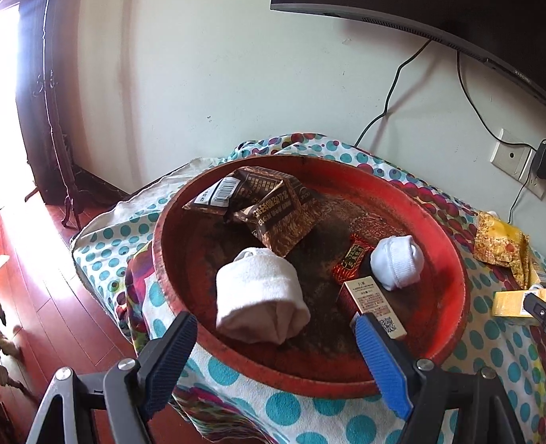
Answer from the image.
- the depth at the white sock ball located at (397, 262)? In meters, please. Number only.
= 0.199
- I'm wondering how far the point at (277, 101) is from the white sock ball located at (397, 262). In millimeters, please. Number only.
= 502
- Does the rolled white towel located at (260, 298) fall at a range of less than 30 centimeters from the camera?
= yes
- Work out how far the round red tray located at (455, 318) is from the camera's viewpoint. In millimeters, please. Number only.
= 158
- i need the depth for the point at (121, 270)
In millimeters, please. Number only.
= 379
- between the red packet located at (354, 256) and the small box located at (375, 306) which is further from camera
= red packet
